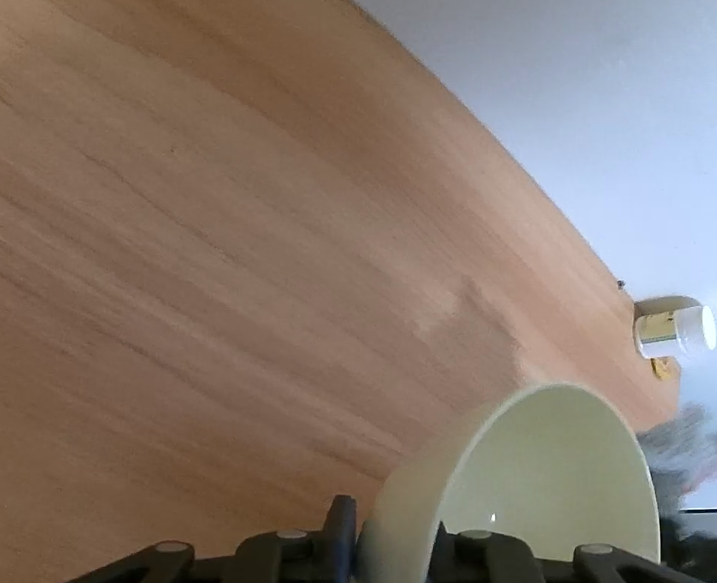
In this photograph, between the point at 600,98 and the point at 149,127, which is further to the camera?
the point at 600,98

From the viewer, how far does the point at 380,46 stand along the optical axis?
0.324m

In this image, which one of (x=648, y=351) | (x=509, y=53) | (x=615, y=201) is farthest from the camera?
(x=648, y=351)

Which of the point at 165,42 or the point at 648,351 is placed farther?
the point at 648,351

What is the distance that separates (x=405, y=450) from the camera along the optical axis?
0.276 metres

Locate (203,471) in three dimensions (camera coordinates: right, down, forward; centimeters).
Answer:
(-6.5, 7.2, 21.1)

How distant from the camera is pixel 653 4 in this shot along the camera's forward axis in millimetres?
244

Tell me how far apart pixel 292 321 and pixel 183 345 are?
2.12 inches

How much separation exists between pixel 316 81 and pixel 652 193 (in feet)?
0.812

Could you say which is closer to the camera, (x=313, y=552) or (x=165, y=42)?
(x=313, y=552)

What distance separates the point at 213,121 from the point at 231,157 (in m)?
0.020

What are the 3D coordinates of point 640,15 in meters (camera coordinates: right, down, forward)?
(0.151, -0.162, 0.254)

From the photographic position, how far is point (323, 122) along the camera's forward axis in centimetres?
28.5

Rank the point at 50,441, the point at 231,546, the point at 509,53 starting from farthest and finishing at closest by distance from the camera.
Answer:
the point at 509,53, the point at 231,546, the point at 50,441

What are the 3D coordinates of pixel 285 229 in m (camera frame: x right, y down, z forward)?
(-0.034, -0.030, 0.259)

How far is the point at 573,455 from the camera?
179mm

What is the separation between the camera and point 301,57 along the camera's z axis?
11.19 inches

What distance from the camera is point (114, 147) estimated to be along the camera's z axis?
21.5 cm

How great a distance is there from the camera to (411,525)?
102 millimetres

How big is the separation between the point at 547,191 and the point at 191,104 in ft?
0.893

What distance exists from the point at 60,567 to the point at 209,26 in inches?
9.93

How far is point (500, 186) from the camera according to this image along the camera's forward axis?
0.368 m

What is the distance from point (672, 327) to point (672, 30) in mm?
269
